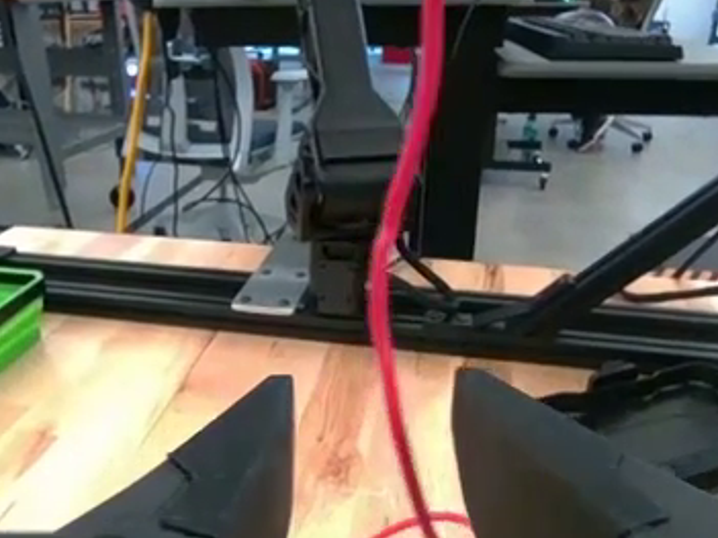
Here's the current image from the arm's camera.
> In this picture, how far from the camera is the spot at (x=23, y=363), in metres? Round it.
0.46 metres.
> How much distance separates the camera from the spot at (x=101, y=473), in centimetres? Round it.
36 centimetres.
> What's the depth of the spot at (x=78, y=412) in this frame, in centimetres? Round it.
42 centimetres.
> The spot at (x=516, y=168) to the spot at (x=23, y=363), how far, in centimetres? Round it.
338 centimetres.
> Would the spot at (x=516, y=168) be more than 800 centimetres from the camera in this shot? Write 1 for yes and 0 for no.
0
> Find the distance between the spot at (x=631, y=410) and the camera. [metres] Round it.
0.42 metres.
